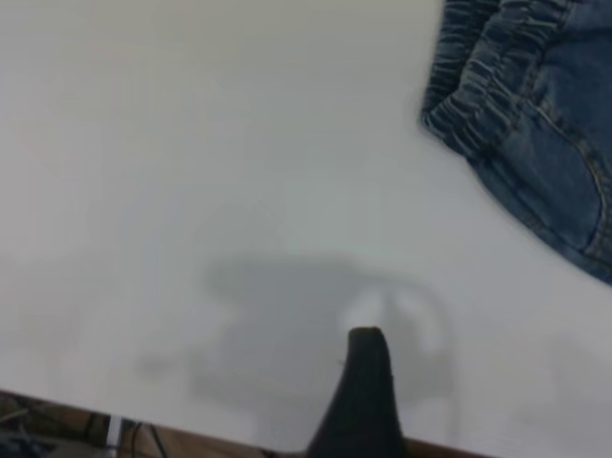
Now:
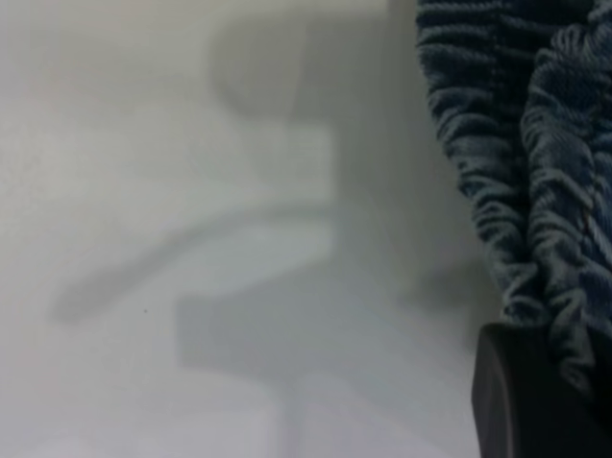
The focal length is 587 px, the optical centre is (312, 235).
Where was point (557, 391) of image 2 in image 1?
on the gripper
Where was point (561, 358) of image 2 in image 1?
on the gripper
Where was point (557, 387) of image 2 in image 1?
on the gripper
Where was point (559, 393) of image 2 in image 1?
on the gripper
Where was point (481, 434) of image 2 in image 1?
on the gripper
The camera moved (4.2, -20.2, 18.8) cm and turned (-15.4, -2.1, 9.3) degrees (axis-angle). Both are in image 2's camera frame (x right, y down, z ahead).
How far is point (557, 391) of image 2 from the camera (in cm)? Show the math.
Match in image 1: it moves with the camera, so can't triangulate
Estimated depth ≈ 9.9 cm
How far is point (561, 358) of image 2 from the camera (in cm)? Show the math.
Match in image 1: it moves with the camera, so can't triangulate
Estimated depth ≈ 11.1 cm
